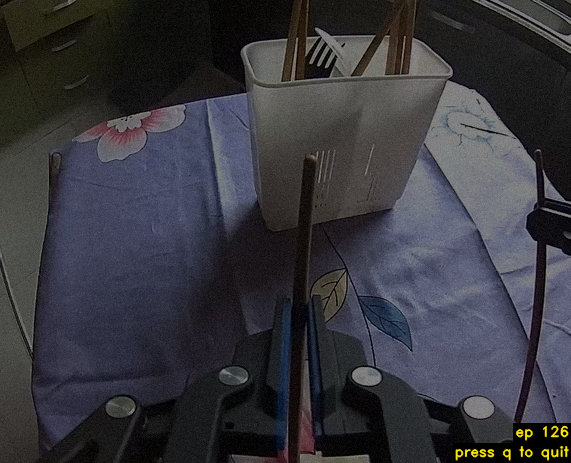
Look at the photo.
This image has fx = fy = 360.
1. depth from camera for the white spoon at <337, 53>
23.3 cm
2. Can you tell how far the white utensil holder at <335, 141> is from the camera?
24.9 cm
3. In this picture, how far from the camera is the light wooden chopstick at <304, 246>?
11.4 cm
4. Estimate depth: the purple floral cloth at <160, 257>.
31.3 cm
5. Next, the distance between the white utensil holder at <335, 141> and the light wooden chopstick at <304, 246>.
15.5 cm
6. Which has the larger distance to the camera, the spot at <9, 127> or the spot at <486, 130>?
the spot at <9, 127>
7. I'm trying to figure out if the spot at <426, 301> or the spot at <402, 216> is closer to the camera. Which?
the spot at <426, 301>
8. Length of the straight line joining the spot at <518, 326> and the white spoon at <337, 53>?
28.4 cm
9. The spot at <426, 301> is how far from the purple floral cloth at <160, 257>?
24.0 cm
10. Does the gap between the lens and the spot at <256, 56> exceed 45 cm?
no
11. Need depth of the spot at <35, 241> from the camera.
116.0 cm
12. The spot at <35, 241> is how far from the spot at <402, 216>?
136.9 cm
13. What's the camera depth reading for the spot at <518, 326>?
27.4 cm
